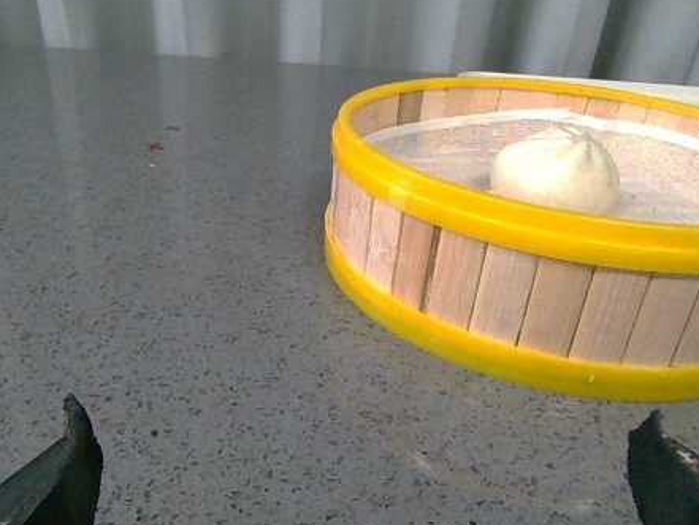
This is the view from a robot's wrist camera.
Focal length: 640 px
Comparing how far pixel x=577, y=180 and pixel x=34, y=216 are from the camera, the nearer is pixel x=577, y=180.
Taking pixel x=89, y=410 as the reference, pixel x=390, y=246 is farther away by 4.7cm.
Ranking pixel x=455, y=164 and pixel x=137, y=498 by depth, the farther comes out as pixel x=455, y=164.
A straight line from pixel x=580, y=294 to pixel x=34, y=216 would be 27.9cm long.
